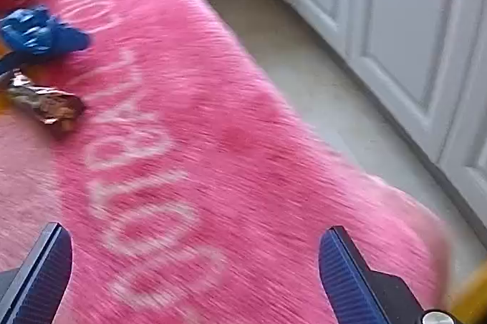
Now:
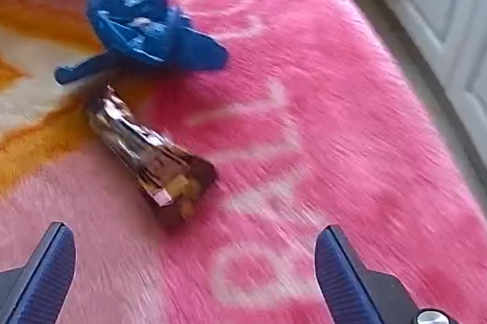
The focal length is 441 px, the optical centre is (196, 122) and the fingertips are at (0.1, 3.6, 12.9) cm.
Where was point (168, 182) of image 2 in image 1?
[54, 113]
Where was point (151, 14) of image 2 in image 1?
[39, 24]
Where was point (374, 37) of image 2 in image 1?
[204, 8]
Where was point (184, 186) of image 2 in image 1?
[64, 112]
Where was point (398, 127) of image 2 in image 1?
[210, 56]
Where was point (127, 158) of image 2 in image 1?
[29, 106]
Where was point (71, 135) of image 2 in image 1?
out of view
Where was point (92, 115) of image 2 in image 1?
[7, 91]
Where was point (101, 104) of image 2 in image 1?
[11, 82]
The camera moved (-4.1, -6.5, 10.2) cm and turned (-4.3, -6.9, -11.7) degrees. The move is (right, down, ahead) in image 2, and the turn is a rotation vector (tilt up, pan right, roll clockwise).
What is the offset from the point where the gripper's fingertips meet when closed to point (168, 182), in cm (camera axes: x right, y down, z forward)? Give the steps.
Same point in image 1: (54, 113)
Lens distortion: small
With the camera's turn undone = (54, 113) rotated by (4.3, 6.9, 11.7) degrees = (118, 58)
Shift in y = 58 - 182 = -124 px
Pixels from centre = 58 - 122 = -64 px
Depth = (focal length × move down - pixels from centre × move ahead) / shift = (441 × (-6.5) - (-64) × 10.2) / (-124) = (-2866.5 - (-652.8)) / (-124) = -2213.7 / (-124) = 17.9 cm
Right of the camera = (x - centre x) × depth / focal length = (168 - 196) × 17.9 / 441 = -1.1 cm
Down from the camera = (y - centre y) × depth / focal length = (182 - 122) × 17.9 / 441 = 2.4 cm
From the fingertips = (right, down, depth) - fingertips = (-1.1, 2.4, 17.9) - (0.1, 3.6, 12.9) = (-1.2, -1.2, 5.0) cm
Between the fingers? no
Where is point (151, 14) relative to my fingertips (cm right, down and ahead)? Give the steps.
Same point in image 1: (39, 24)
Lens distortion: too large to triangulate
Estimated depth ≈ 23.9 cm
Right of the camera ≈ -2.5 cm
Down from the camera ≈ -6.0 cm
From the fingertips = (right, down, depth) - fingertips = (-2.5, -6.0, 23.9) - (0.1, 3.6, 12.9) = (-2.6, -9.6, 11.0) cm
Between the fingers? no
